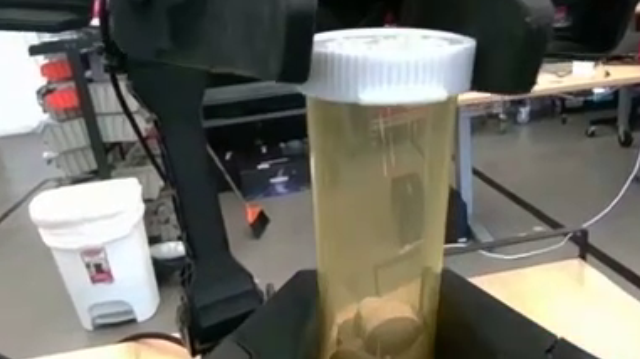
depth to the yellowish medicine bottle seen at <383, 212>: 84 millimeters
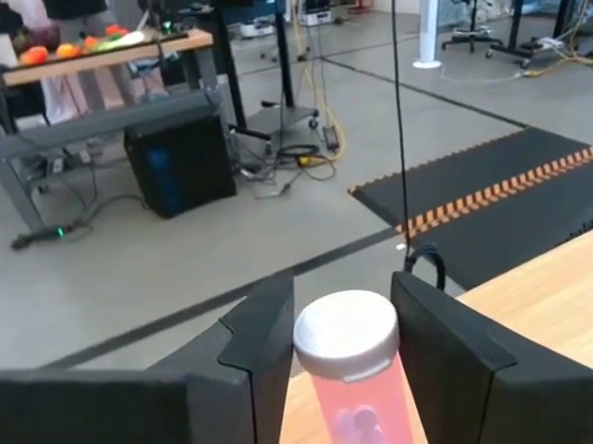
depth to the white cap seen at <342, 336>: 93 millimeters
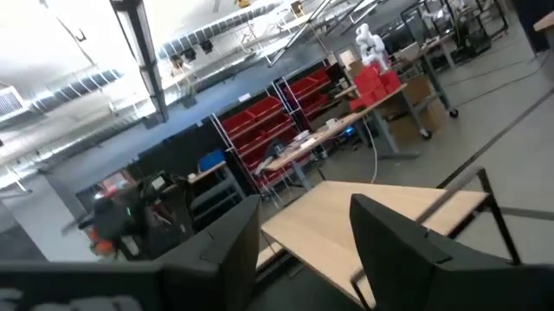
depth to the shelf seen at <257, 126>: 4521 millimeters
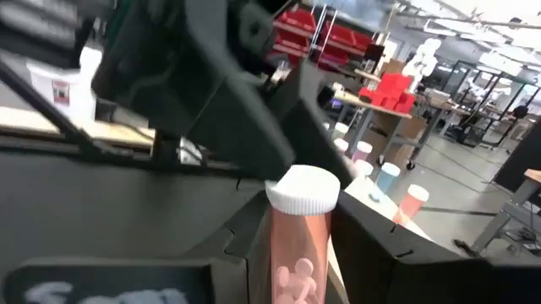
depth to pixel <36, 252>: 354 millimeters
